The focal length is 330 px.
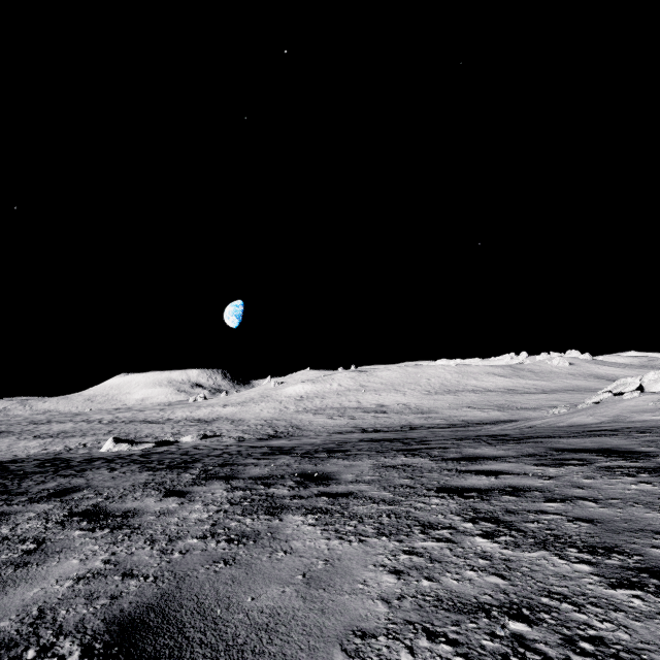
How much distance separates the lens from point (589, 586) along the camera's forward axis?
4.85 feet

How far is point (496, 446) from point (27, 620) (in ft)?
21.7

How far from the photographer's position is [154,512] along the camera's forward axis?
3.56m

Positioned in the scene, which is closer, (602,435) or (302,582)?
(302,582)

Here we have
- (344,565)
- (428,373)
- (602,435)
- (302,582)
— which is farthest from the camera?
(428,373)

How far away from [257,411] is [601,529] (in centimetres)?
6242

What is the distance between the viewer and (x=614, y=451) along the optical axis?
463cm

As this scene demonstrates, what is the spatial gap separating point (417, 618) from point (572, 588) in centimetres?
74

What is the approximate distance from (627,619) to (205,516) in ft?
10.4

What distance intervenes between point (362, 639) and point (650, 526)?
207 cm

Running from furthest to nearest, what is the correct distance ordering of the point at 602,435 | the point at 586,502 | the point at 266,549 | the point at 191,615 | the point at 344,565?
1. the point at 602,435
2. the point at 586,502
3. the point at 266,549
4. the point at 344,565
5. the point at 191,615

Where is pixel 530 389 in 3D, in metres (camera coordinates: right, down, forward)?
(34.23, 10.12, 56.31)

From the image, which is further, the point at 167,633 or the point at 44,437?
the point at 44,437

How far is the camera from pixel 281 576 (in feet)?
5.99

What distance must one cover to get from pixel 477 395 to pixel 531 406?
12.7 metres

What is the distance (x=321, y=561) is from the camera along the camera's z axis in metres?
1.98

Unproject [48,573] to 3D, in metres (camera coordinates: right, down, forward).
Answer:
(-1.80, 1.56, 2.12)

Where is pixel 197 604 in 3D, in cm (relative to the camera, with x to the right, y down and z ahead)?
(-65, 134, 161)

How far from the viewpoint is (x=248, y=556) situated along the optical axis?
7.07 ft

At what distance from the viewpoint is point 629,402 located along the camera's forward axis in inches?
373

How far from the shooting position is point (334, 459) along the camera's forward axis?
23.0ft

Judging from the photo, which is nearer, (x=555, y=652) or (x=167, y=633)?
(x=555, y=652)

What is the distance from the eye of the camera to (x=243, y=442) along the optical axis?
23547 millimetres
